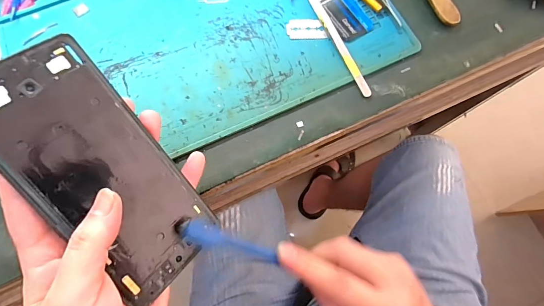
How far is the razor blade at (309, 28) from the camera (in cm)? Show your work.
Endpoints: (285, 29), (324, 29)
True size ≈ 3.9 cm
Apparent size = 324 − 285 = 39 px
Focal length ≈ 320 px
Depth = focal length × true size ÷ apparent size = 320 × 3.9 ÷ 39 = 32.0 cm
